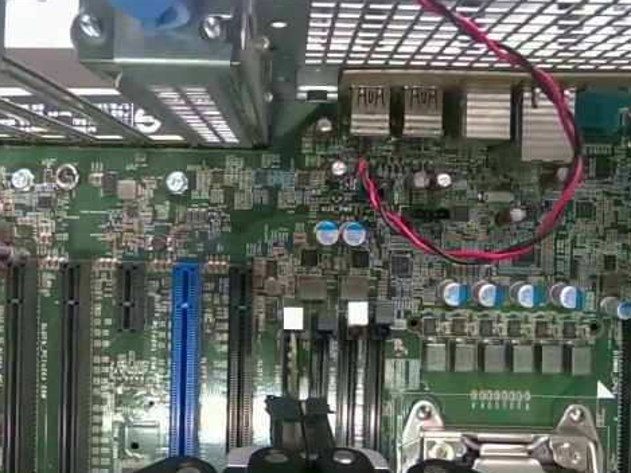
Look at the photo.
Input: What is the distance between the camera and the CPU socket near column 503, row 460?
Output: 19.6 cm
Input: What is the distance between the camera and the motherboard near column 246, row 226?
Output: 19.5 cm
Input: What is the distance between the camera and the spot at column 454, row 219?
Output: 19.8 cm
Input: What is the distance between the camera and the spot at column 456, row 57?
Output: 15.1 cm
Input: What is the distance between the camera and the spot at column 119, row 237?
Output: 19.2 cm
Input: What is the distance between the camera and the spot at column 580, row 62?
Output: 15.6 cm
